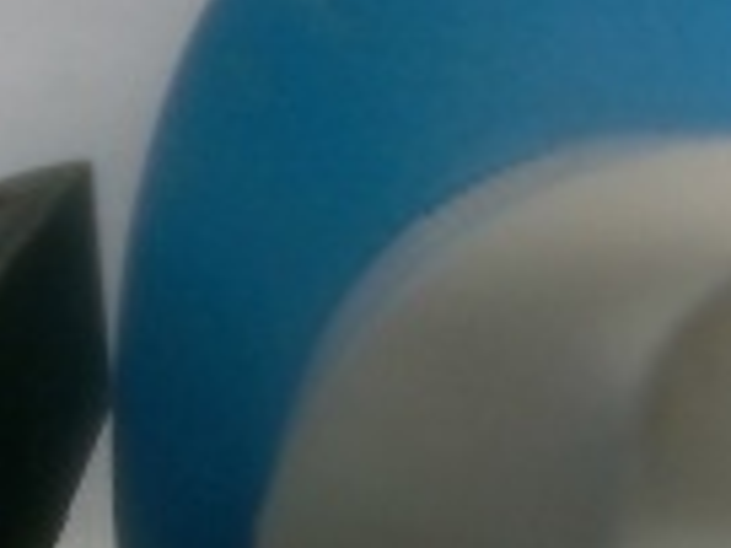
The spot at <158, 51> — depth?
218 mm.

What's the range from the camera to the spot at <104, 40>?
The spot at <104, 40> sits about 217 mm away.

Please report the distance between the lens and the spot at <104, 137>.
Somewhere near 221 mm.

